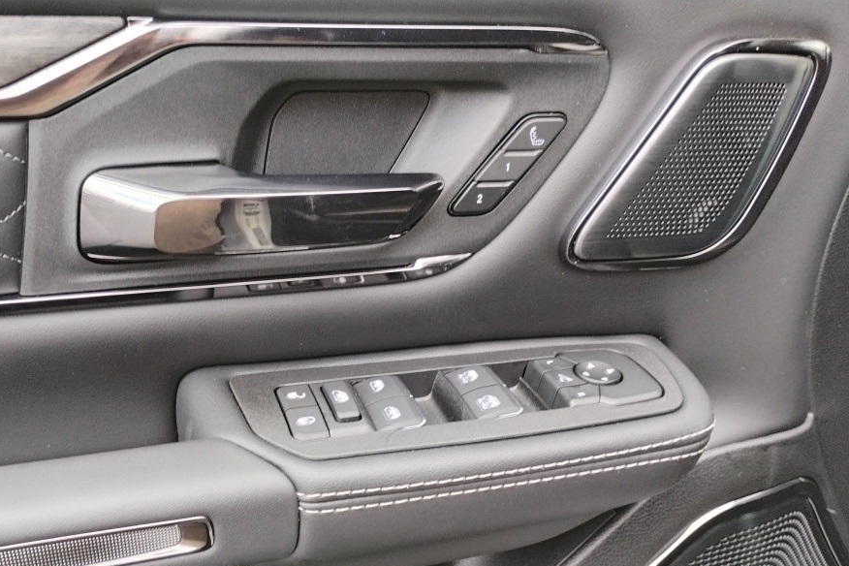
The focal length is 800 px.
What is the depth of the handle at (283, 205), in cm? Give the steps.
Endpoints: (79, 209), (439, 196)
Real size ≈ 16.1 cm
Size in the image = √((439 - 79)² + (209 - 196)²) = 360 px
Distance = focal length · real size / size in the image = 800 · 16.1 / 360 = 35.8 cm
